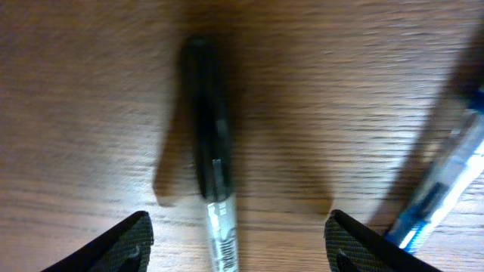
Suppose the gripper picks items starting from the bottom of the frame and working up. Which of the dark grey pen at (202,82) or the blue pen at (457,165) does it pick first? the blue pen
A tool is carried from the dark grey pen at (202,82) straight over to the blue pen at (457,165). Does it head left or right in the picture? right
Suppose the camera faces due south. Is the blue pen at (457,165) on the east or west side of the dark grey pen at (202,82)? west
